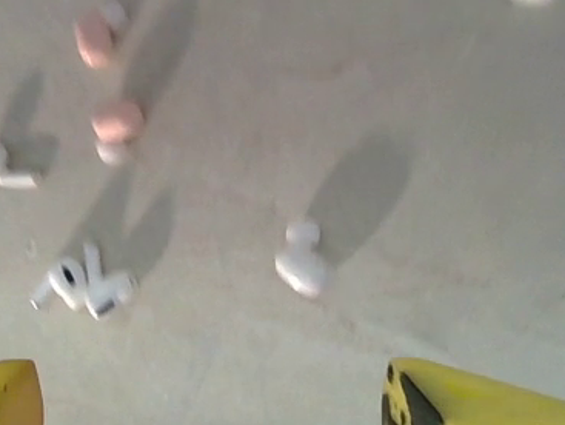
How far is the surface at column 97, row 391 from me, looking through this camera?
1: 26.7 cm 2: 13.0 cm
1
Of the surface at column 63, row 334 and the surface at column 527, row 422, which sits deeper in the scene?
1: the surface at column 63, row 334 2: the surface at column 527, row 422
1
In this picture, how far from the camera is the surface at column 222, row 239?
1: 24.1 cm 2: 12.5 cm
1
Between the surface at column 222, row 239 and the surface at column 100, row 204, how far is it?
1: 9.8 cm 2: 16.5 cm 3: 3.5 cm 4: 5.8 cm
4
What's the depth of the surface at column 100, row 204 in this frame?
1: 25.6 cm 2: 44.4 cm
1
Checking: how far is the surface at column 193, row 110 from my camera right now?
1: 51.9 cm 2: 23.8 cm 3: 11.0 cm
2
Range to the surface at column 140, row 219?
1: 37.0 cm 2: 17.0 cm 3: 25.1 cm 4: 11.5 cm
3
